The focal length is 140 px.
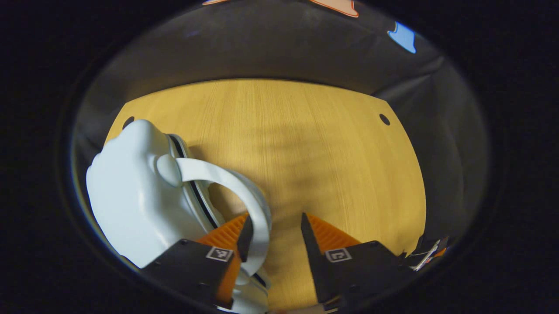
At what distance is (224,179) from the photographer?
4.75 inches

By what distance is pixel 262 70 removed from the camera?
0.31 metres

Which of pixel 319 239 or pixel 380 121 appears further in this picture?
pixel 380 121

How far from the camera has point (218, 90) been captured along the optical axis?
30.4 cm

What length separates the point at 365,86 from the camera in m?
0.39

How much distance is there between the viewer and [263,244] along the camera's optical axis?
0.373 feet

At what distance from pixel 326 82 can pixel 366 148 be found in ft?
0.89

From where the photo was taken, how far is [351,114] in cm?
38.0

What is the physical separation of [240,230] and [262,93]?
0.35m

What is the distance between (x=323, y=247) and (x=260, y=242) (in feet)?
0.23

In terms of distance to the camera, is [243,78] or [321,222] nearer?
[321,222]

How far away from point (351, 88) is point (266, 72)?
31.9cm

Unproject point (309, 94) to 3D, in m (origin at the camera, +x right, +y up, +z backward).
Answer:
(0.092, 0.217, -0.367)

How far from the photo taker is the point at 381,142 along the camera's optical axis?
371mm

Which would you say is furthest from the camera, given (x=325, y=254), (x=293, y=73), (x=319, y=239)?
(x=293, y=73)

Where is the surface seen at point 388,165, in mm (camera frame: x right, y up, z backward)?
(344, -23, -342)

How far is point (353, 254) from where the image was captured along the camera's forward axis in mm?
54
